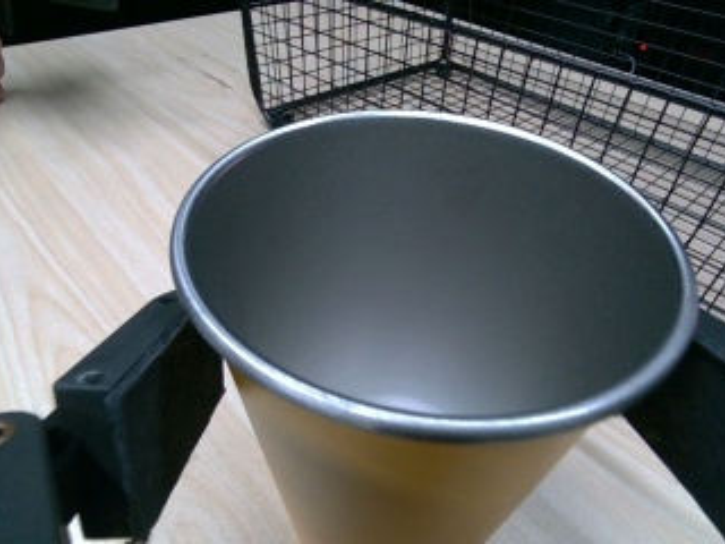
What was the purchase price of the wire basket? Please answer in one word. Unknown
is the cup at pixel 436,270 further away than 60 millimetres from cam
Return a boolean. true
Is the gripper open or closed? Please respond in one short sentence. The gripper is open, with its jaws apart on either side of the cup.
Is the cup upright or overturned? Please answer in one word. Upright
